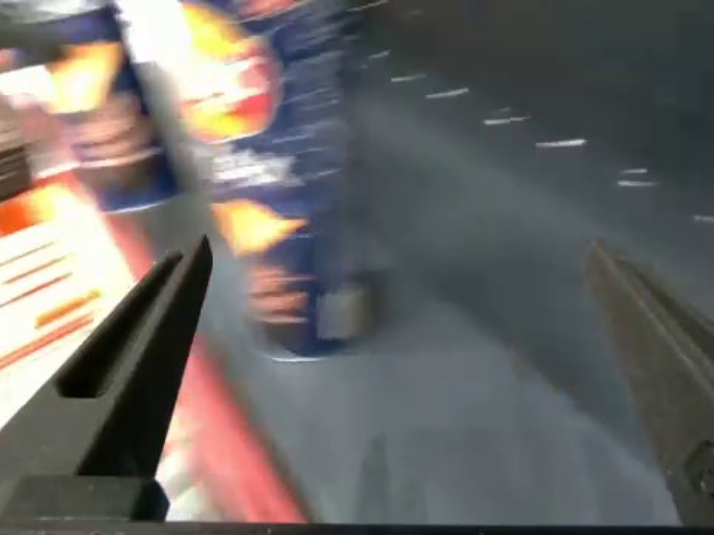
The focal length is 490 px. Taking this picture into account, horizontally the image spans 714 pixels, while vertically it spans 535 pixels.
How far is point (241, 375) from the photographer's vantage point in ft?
0.964

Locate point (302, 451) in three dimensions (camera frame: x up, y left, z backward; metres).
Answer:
(-0.097, 0.029, -0.256)

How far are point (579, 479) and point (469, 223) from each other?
208 millimetres

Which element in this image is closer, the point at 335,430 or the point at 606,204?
the point at 335,430

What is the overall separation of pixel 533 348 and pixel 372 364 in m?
0.101

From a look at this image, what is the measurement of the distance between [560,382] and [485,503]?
0.088 m

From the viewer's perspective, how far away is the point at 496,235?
0.379 meters

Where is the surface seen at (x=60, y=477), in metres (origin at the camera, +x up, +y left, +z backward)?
(-0.028, 0.039, -0.064)

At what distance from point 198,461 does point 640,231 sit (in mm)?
359

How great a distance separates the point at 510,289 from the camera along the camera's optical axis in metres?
0.338

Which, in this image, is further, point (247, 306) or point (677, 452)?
point (247, 306)

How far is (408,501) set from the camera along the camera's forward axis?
0.235 metres

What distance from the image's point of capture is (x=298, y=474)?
0.812ft

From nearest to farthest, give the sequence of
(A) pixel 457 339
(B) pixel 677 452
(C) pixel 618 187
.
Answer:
(B) pixel 677 452, (A) pixel 457 339, (C) pixel 618 187

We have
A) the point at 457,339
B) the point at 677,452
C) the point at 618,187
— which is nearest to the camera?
the point at 677,452

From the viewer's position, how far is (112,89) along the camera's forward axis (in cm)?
27.9

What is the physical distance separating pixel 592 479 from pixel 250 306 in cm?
22.5

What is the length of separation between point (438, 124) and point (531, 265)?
0.200 metres

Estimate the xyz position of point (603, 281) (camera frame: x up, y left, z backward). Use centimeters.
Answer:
(-0.3, -5.7, -11.2)

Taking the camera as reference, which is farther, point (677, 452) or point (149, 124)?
point (149, 124)

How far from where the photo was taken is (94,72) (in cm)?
27.1

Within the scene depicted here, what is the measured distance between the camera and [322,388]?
285mm

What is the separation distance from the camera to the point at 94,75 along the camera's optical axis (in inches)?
10.71
